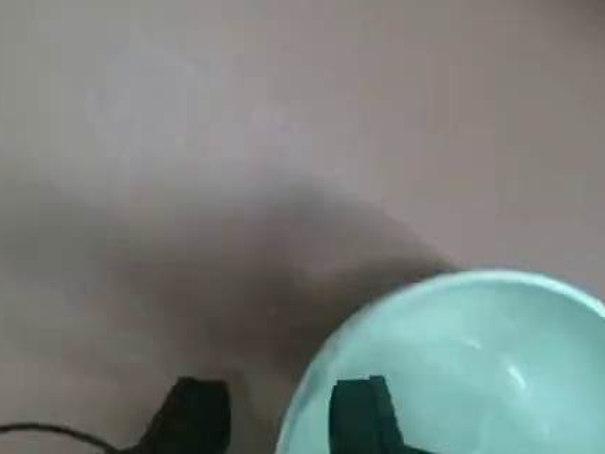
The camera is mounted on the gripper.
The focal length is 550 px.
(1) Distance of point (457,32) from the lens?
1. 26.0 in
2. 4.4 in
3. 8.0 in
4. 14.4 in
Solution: 3
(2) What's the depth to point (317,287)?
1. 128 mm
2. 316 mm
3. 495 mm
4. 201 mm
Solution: 4
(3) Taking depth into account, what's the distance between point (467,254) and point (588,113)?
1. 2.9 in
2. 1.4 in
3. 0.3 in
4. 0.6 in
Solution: 1
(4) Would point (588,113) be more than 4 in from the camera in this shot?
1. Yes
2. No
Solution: 1
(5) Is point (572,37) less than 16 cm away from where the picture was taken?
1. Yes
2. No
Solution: 2
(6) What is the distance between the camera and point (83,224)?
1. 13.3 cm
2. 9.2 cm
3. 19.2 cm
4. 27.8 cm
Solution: 3
